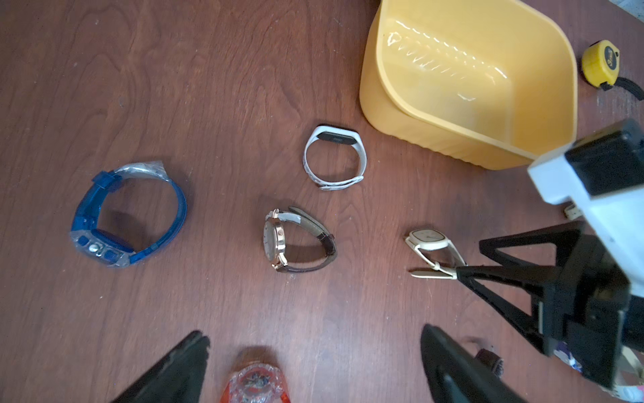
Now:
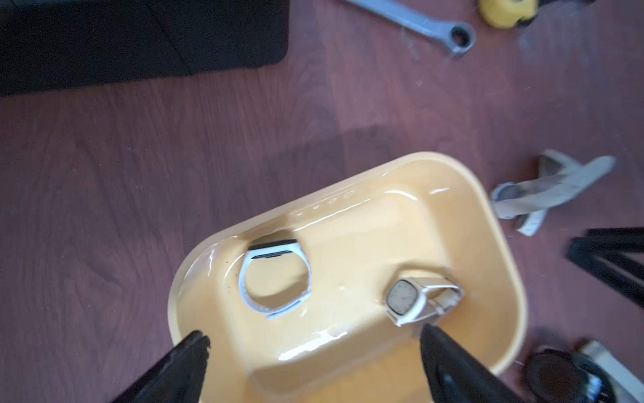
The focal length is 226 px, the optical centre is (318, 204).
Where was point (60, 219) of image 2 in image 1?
[270, 41]
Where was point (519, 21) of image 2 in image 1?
[602, 84]
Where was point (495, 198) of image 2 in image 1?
hidden
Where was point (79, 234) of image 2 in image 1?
[281, 60]
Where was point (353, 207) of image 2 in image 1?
hidden
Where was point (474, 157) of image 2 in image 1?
hidden
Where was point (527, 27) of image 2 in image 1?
[603, 92]
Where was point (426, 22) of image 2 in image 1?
hidden
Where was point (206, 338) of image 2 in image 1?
on the gripper
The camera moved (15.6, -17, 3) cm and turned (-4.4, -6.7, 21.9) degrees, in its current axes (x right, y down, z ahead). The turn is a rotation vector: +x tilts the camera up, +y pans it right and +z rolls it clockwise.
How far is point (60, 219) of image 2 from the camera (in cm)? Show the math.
Same point in image 1: (270, 41)
Lens distortion: small, but non-square pixels can throw off triangulation
Depth by eye: about 20.9 cm
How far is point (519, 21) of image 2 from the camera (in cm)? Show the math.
Same point in image 1: (602, 84)
Lens distortion: small, but non-square pixels can throw off triangulation
Depth by eye: about 25.5 cm
